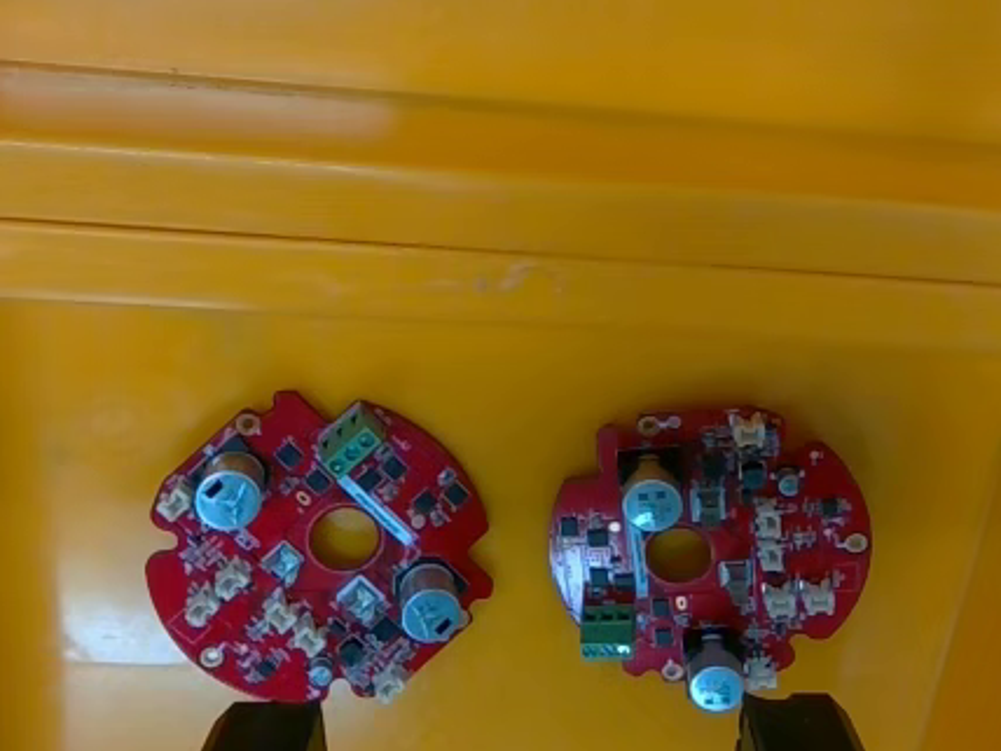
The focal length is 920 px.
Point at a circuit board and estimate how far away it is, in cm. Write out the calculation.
Pixel: (244, 579)
Edges: (201, 666), (431, 436)
Size in the image = √((431 - 201)² + (666 - 436)²) = 325 px
Actual size ≈ 9.1 cm
Depth = focal length × actual size / size in the image = 920 × 9.1 / 325 = 25.8 cm
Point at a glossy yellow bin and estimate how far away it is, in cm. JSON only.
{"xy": [504, 17], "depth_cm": 22.2}
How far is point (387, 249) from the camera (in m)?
0.17
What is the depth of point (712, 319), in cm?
18.2
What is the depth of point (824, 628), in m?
0.27
